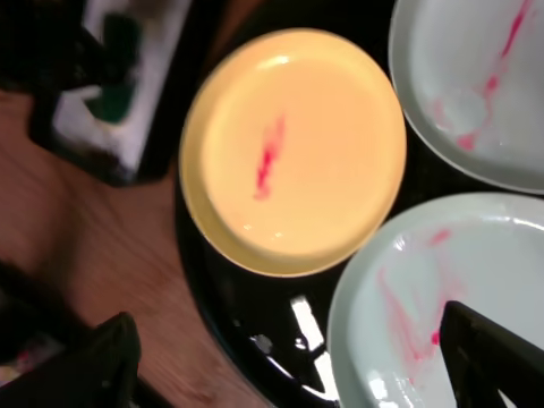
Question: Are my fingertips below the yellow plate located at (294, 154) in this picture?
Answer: Yes.

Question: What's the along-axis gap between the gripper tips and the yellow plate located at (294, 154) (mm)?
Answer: 203 millimeters.

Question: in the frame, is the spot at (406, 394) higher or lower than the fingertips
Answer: Lower.

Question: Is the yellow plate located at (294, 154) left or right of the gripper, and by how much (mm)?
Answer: 10 millimeters to the right.

